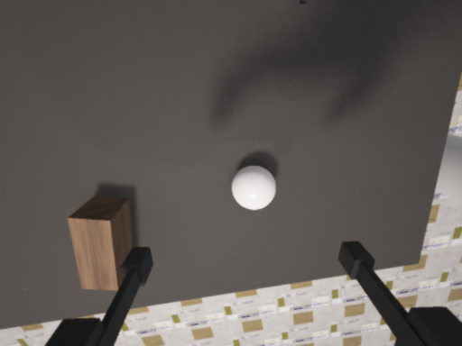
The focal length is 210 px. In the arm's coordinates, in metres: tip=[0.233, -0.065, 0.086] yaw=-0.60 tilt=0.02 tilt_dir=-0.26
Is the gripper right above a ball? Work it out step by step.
Ball: at (254, 187)
Spot straight below the gripper: (233, 166)
Offset right in the picture ≈ 0.018 m
Offset up in the picture ≈ -0.006 m
Picture right, in the arm's axes = (cos(yaw), sin(yaw)) = (cos(-0.60), sin(-0.60)) = (0.825, -0.565)
Picture up, in the arm's axes = (-sin(yaw), cos(yaw)) = (0.565, 0.825)
Move = offset right · picture right + offset up · picture up = 0.018 · (0.825, -0.565) + (-0.006) · (0.565, 0.825) = (0.011, -0.015) m
Target = tip + move = (0.233, -0.065) + (0.011, -0.015) = (0.244, -0.080) m
Length of the move = √(0.011² + (-0.015)²) = 0.019 m
Lined up (within 0.02 m)? 0.019 < 0.02, so yes
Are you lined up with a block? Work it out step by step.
Block: at (101, 241)
Spot straight below the gripper: (233, 166)
Offset right in the picture ≈ -0.149 m
Offset up in the picture ≈ -0.064 m
Picture right, in the arm's axes = (cos(yaw), sin(yaw)) = (cos(-0.60), sin(-0.60)) = (0.825, -0.565)
Picture up, in the arm's axes = (-sin(yaw), cos(yaw)) = (0.565, 0.825)
Move = offset right · picture right + offset up · picture up = -0.149 · (0.825, -0.565) + (-0.064) · (0.565, 0.825) = (-0.159, 0.031) m
Target = tip + move = (0.233, -0.065) + (-0.159, 0.031) = (0.074, -0.034) m
Length of the move = √((-0.159)² + 0.031²) = 0.162 m
Lined up (within 0.02 m)? 0.162 ≥ 0.02, so no
